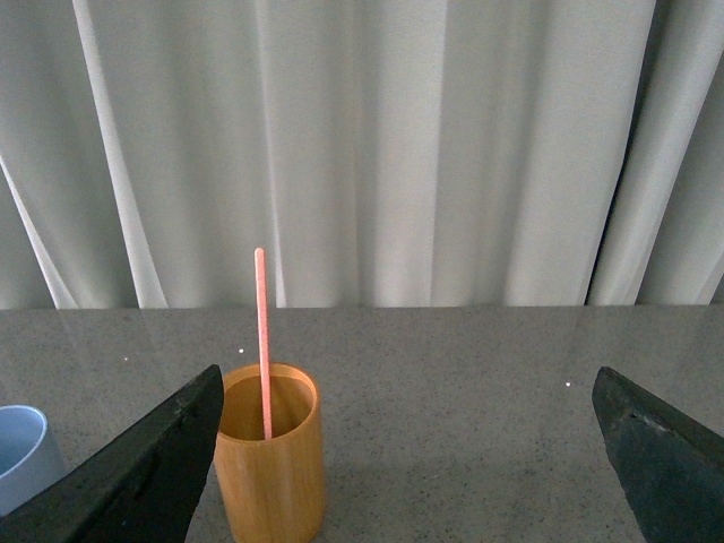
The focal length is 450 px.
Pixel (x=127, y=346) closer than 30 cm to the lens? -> No.
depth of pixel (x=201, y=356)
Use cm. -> ~55.5 cm.
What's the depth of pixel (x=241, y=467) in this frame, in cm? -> ~29.2 cm.
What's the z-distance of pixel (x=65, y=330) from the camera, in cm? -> ~60.4 cm.
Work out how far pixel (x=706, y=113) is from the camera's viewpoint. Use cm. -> ~52.7 cm.
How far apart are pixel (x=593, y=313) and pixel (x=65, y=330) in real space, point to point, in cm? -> ~72.7 cm.
